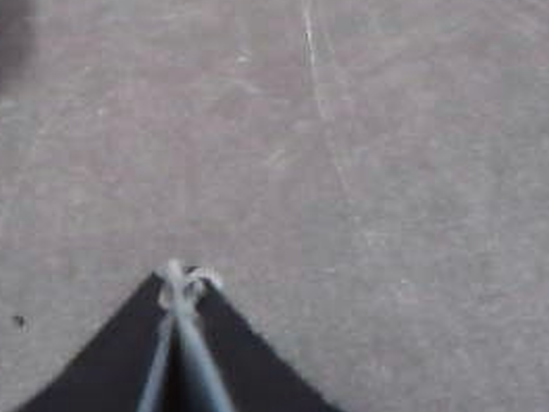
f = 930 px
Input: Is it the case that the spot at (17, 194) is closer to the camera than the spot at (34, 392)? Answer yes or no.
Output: No.
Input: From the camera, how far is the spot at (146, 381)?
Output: 3.8in.
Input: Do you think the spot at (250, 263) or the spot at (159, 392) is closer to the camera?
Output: The spot at (159, 392).
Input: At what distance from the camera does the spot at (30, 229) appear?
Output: 12.6in.
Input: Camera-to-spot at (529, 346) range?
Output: 11.3in.
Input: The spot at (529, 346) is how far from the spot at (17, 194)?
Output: 7.0in.
